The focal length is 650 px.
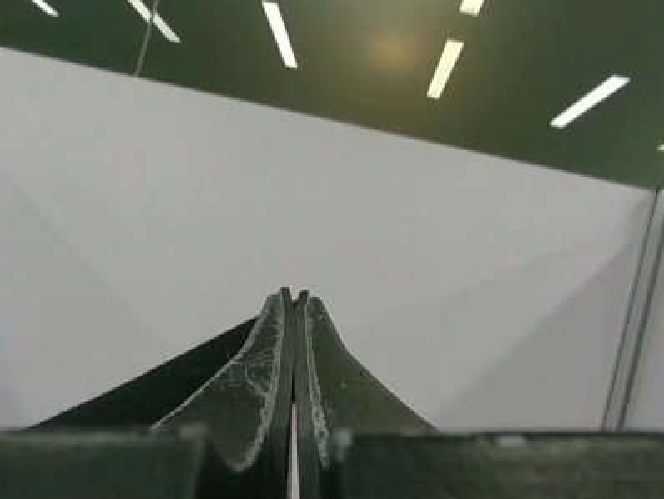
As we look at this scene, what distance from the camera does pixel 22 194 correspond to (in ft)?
3.110

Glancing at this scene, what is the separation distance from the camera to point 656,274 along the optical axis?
35.13 inches

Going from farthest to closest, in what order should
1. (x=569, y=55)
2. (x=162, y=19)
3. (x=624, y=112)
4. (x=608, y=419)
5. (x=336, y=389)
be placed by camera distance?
(x=162, y=19)
(x=624, y=112)
(x=569, y=55)
(x=608, y=419)
(x=336, y=389)

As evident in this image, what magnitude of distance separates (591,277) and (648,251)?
0.270 feet

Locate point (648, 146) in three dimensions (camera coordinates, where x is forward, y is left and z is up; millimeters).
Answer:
(3065, -1471, 485)

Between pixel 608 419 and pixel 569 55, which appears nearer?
pixel 608 419

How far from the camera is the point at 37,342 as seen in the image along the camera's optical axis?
3.099ft

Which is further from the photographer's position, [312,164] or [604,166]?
[604,166]

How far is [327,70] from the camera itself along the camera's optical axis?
311.5cm

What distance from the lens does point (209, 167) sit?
93.1 centimetres

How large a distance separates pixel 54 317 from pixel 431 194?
57.4 cm

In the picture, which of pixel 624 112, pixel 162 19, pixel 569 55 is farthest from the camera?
pixel 162 19

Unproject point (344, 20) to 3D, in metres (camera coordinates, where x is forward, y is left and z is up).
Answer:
(2.743, -0.053, 0.977)

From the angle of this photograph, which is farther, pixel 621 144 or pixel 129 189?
pixel 621 144

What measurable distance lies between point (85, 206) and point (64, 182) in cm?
4.9

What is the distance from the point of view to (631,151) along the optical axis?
10.245 feet

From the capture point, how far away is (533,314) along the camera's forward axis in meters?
0.901

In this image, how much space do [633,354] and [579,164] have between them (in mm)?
2666

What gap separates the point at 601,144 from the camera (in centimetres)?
313.7

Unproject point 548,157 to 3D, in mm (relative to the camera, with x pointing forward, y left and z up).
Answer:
(3364, -1104, 473)

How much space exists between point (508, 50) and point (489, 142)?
2.424 ft

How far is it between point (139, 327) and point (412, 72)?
2.318m

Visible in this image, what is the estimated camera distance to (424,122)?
333.2 centimetres
